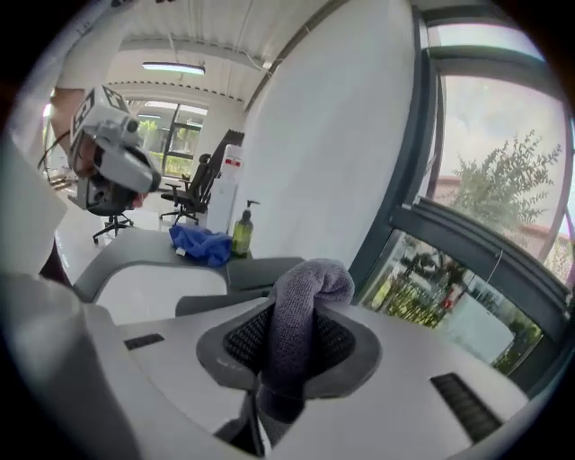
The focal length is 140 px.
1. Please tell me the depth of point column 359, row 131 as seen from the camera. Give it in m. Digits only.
0.30
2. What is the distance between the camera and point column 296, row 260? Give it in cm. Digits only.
17
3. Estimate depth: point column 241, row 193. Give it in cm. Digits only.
147
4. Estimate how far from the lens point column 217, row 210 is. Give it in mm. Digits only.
1730
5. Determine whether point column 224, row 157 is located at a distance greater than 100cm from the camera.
yep
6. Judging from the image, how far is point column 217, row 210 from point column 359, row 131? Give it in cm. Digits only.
186
